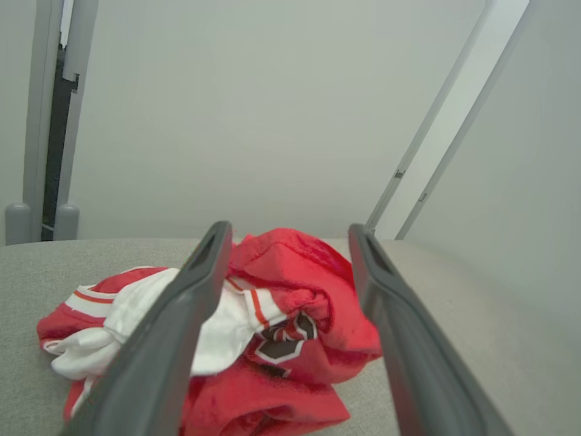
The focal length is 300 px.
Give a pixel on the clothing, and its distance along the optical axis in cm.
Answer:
(295, 285), 16.8 cm

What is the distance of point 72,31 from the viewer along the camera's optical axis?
0.472 metres

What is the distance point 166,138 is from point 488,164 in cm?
89.5

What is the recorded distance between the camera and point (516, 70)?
825mm

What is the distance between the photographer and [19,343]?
232 millimetres

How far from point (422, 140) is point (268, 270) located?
111.1cm

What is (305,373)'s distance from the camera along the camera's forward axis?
158mm

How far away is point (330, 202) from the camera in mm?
1115

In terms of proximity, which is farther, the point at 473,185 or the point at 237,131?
the point at 473,185

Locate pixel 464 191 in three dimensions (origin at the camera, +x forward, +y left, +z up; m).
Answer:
(0.935, -0.553, 0.084)

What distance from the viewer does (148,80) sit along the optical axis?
0.575 meters

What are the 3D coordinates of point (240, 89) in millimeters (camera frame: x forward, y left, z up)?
(688, 115, 299)

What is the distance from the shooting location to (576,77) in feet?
2.306

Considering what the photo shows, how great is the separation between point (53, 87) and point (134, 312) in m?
0.510

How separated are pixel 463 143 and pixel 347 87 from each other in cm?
42.7

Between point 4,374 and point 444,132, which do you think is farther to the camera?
point 444,132

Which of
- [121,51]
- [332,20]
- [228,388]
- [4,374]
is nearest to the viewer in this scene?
[228,388]

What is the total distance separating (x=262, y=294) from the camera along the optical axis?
0.546 feet
